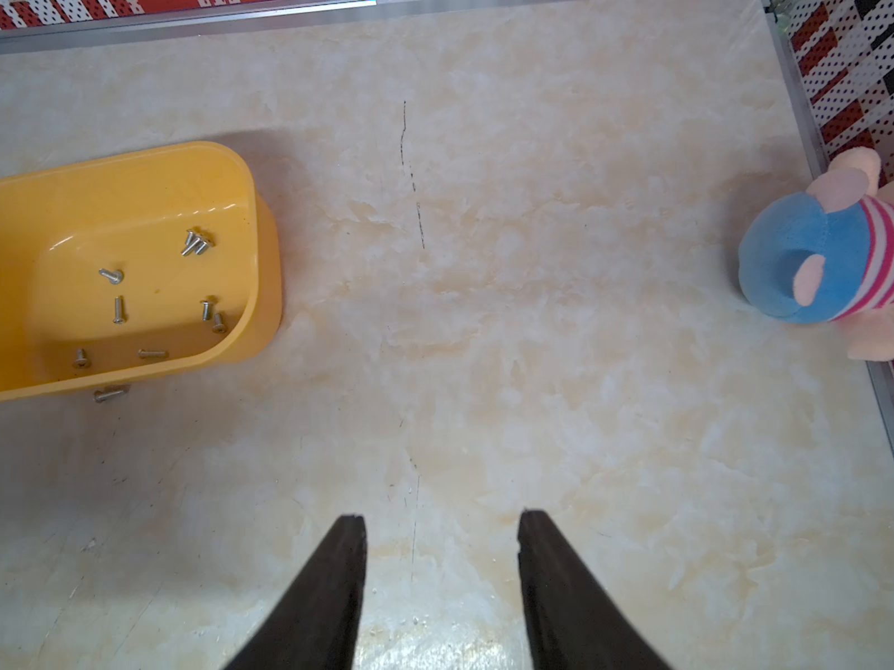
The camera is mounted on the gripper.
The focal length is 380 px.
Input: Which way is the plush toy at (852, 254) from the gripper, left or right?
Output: right
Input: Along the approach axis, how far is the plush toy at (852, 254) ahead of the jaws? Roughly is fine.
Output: 17 cm
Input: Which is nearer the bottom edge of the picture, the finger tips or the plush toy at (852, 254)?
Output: the finger tips
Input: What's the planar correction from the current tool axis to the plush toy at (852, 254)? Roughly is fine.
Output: right by 26 cm; up by 2 cm
